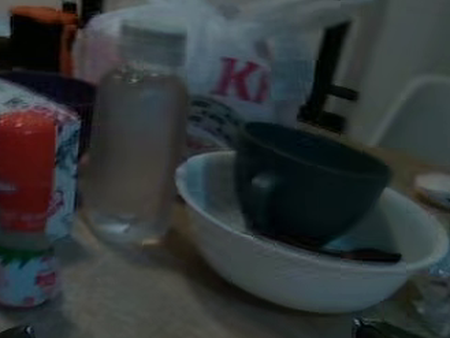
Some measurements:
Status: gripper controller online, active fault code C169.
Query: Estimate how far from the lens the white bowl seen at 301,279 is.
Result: 0.33 m
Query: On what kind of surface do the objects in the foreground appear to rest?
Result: A tabletop
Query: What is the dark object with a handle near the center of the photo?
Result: It is a dark mug.
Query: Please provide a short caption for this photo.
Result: Cluttered household items in dim light
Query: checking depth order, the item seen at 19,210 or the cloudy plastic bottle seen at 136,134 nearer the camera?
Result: the item seen at 19,210
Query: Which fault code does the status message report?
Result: C169
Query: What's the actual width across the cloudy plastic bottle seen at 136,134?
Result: 0.07 m
